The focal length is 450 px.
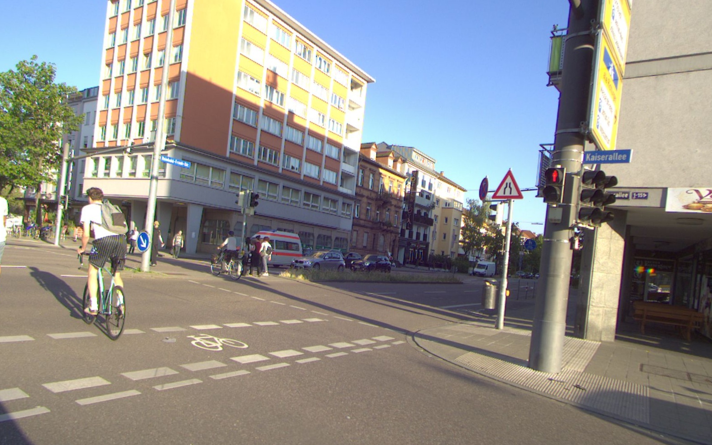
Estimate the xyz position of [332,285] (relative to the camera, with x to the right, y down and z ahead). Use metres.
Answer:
(-1.02, 2.65, 19.30)

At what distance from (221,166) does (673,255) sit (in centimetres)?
3202

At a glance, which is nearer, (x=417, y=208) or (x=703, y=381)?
(x=703, y=381)

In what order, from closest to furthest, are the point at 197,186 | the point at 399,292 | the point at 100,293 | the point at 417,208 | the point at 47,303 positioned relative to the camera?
the point at 100,293 → the point at 47,303 → the point at 399,292 → the point at 197,186 → the point at 417,208

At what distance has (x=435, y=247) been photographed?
259ft

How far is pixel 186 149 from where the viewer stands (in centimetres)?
3486

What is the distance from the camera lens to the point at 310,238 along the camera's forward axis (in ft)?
165

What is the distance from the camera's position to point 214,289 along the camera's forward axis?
41.3 ft

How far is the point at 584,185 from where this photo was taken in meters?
6.98

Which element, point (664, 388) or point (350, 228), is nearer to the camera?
point (664, 388)

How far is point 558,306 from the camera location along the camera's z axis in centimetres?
713

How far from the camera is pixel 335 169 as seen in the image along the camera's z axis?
5289 cm

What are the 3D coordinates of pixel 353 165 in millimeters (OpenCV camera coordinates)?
(-423, -6785, 56500)

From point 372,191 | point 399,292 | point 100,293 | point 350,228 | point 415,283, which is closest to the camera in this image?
point 100,293

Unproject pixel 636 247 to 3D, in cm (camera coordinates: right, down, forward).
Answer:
(1227, 107, 1986)

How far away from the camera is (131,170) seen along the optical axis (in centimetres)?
3809

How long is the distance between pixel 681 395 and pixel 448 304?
11.1m

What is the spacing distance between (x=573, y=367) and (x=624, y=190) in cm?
482

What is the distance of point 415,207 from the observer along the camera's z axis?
2809 inches

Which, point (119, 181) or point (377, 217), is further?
point (377, 217)

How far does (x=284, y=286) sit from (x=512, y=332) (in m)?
8.10

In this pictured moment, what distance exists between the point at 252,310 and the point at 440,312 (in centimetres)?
686

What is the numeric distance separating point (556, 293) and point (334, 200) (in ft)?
150
